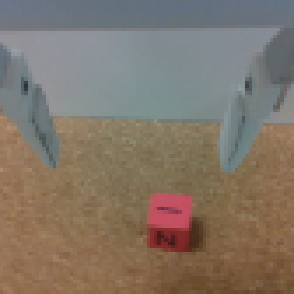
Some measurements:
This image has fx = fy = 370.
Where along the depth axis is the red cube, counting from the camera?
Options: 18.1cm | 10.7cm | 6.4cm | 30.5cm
30.5cm
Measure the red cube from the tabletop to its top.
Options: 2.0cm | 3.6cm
3.6cm
